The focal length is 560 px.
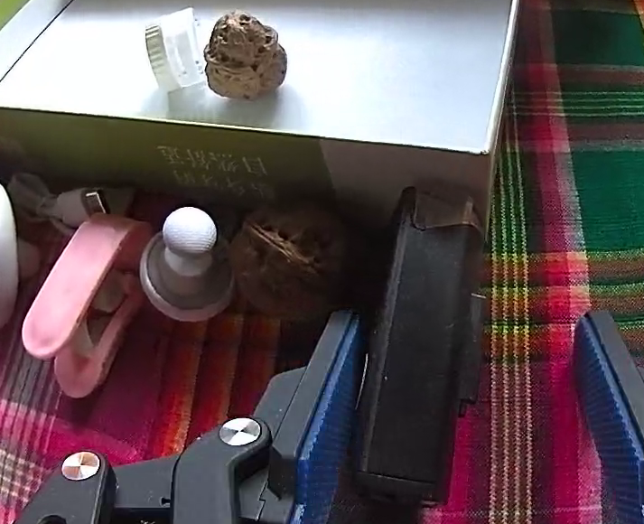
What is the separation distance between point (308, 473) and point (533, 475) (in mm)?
56

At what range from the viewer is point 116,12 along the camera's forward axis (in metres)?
0.244

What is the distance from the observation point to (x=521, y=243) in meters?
0.136

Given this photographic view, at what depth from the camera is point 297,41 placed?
197 mm

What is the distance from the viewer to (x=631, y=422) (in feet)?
0.244

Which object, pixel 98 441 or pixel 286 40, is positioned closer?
pixel 98 441

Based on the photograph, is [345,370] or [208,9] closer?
[345,370]

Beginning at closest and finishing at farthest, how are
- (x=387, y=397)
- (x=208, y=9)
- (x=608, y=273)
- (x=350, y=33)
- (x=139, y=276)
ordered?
(x=387, y=397)
(x=608, y=273)
(x=139, y=276)
(x=350, y=33)
(x=208, y=9)

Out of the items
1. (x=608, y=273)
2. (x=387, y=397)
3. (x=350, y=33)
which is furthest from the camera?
(x=350, y=33)

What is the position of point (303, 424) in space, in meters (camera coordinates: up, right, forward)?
(-0.026, -0.004, 0.086)

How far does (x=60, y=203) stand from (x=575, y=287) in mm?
153

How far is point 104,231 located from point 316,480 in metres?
0.093

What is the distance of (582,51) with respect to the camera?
0.169 m

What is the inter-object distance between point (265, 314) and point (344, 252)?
30 mm

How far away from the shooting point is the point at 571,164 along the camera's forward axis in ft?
0.476

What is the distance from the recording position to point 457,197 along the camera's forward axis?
118 millimetres

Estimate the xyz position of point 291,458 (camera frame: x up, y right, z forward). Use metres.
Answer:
(-0.029, -0.006, 0.080)

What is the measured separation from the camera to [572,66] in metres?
0.165

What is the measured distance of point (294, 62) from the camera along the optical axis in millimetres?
191

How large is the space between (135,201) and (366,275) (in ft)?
0.265

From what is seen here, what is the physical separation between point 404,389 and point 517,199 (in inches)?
2.80

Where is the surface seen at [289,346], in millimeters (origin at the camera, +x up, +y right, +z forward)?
(-21, -8, 137)

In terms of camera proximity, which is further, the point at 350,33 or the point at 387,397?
the point at 350,33
